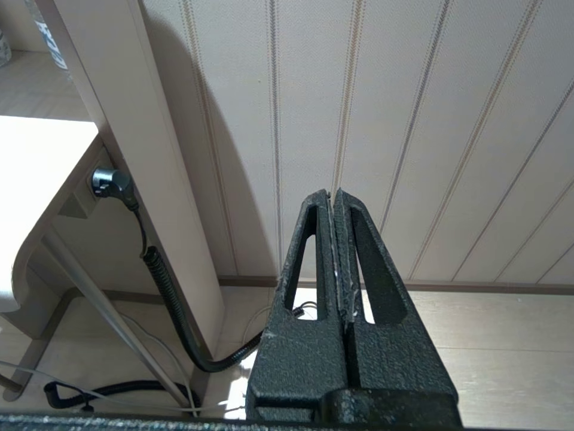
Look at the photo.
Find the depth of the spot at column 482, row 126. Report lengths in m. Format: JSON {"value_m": 0.63}
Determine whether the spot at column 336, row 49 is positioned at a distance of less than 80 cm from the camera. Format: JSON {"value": true}
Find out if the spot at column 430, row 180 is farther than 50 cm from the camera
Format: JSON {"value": true}
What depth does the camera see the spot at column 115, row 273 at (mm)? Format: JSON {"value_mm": 1088}
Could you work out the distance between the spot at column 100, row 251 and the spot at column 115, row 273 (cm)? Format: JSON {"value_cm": 12}
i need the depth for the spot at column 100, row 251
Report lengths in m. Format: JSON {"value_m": 1.00}
